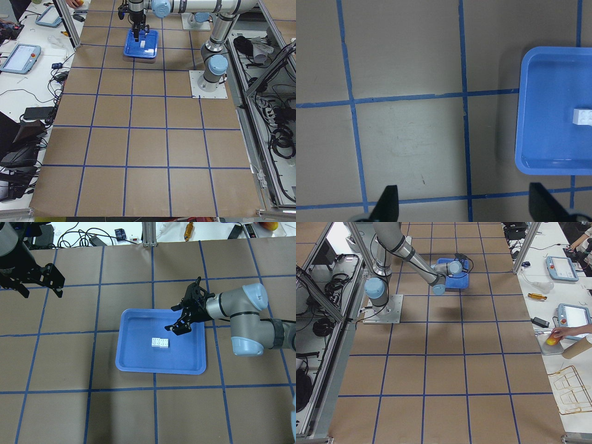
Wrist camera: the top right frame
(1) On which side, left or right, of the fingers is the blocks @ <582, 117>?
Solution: right
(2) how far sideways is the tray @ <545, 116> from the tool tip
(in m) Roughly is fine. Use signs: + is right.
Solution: 0.20
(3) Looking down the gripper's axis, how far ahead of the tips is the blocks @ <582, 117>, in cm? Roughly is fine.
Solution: 30
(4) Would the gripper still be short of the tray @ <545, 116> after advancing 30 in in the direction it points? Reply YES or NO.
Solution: NO
